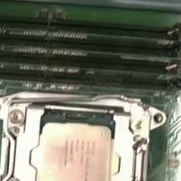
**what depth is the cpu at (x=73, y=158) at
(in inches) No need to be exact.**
8

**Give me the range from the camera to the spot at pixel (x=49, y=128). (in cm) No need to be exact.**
20

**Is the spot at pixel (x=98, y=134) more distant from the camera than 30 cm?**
no

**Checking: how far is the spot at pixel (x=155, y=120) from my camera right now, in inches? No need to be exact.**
8

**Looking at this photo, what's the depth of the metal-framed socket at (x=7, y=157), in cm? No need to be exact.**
20

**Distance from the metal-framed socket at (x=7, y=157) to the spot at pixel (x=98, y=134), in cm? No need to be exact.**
5

